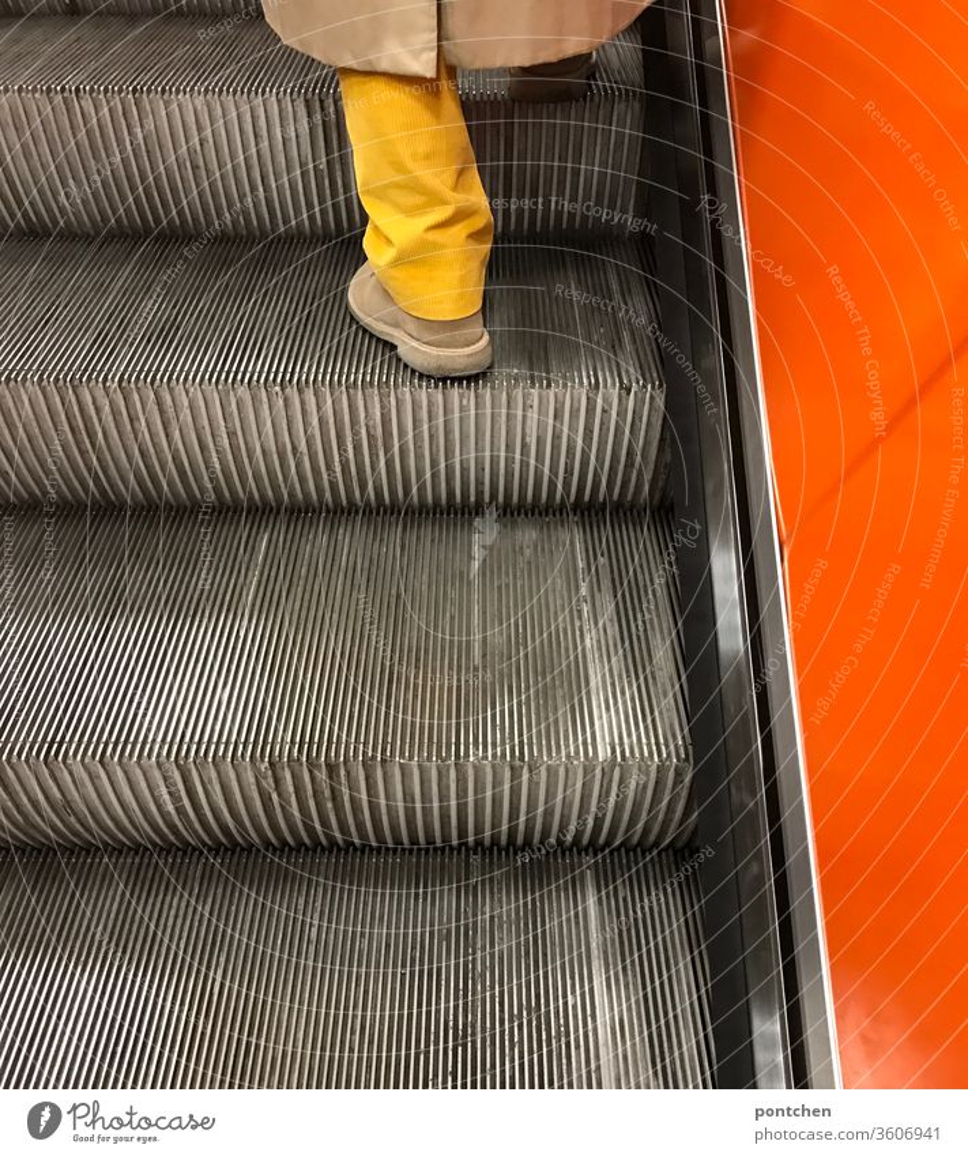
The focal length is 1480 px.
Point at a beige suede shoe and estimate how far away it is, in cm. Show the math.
Pixel: (420, 332)
Opposite edges: (347, 294), (486, 366)
Size in the image = √((486 - 347)² + (366 - 294)²) = 157 px
Physical size ≈ 22.3 cm
Depth = focal length × physical size / size in the image = 1480 × 22.3 / 157 = 210.2 cm
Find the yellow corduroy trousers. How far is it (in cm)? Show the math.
Pixel: (418, 189)
Opposite edges: (388, 75), (451, 320)
Size in the image = √((451 - 388)² + (320 - 75)²) = 253 px
Physical size ≈ 35.1 cm
Depth = focal length × physical size / size in the image = 1480 × 35.1 / 253 = 205.3 cm
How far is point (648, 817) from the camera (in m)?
1.978
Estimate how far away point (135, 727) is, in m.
1.941
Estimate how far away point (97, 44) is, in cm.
240.2
